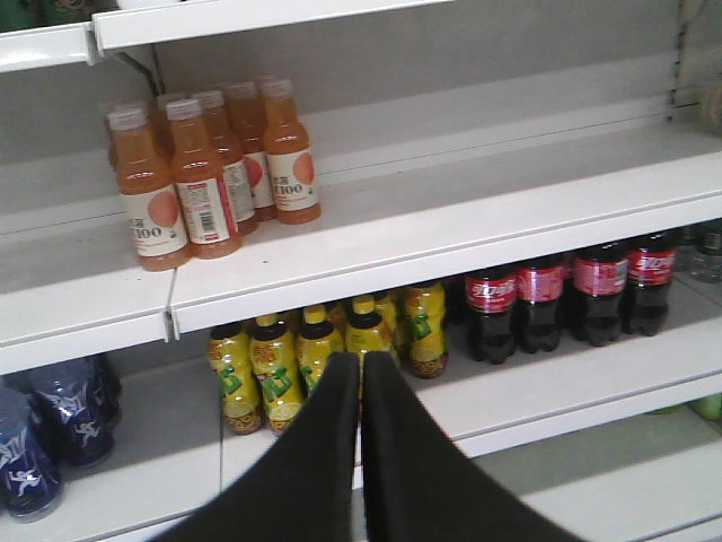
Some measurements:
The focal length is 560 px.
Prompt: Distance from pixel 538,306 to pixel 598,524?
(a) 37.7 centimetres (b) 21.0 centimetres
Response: a

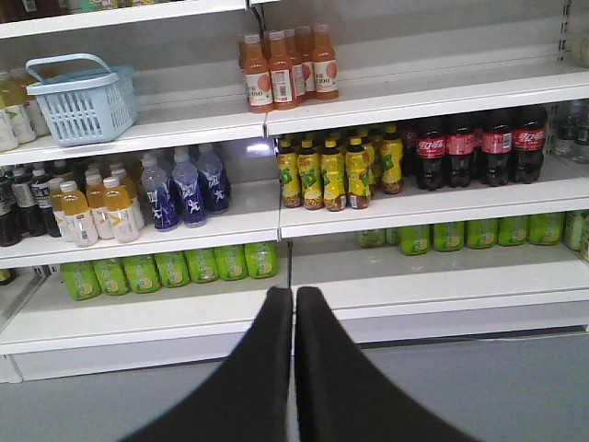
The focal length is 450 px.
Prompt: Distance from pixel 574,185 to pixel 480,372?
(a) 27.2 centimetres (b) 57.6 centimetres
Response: b

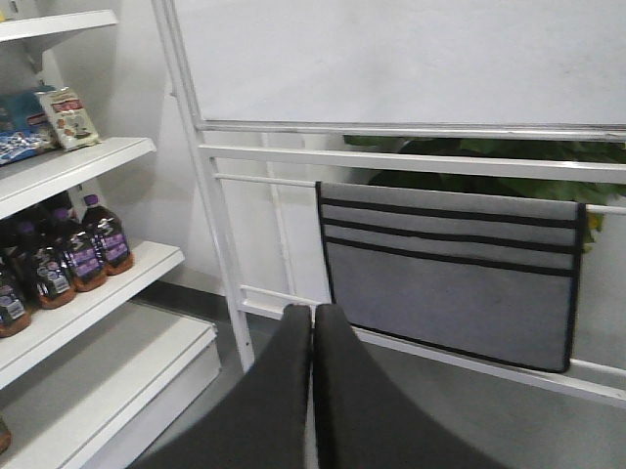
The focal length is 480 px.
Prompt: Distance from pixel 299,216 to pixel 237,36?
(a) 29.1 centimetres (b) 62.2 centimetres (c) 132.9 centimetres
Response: b

